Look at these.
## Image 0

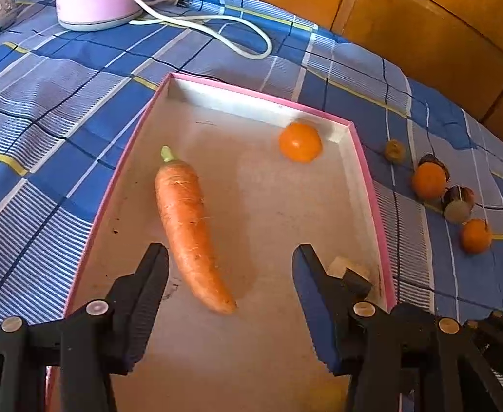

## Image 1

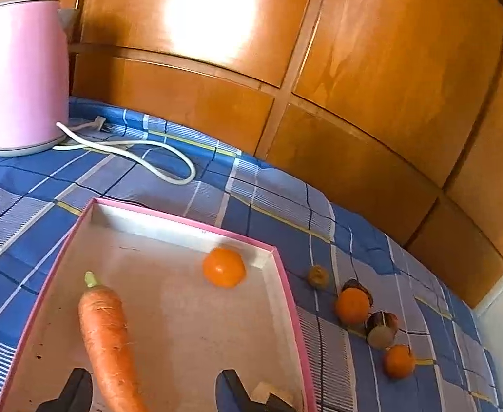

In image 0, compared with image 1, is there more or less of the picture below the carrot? More.
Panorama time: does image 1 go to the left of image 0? No.
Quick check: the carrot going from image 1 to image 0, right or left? Right.
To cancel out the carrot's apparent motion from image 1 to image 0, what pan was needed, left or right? Right.
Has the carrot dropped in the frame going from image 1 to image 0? No.
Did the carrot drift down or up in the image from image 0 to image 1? Down.
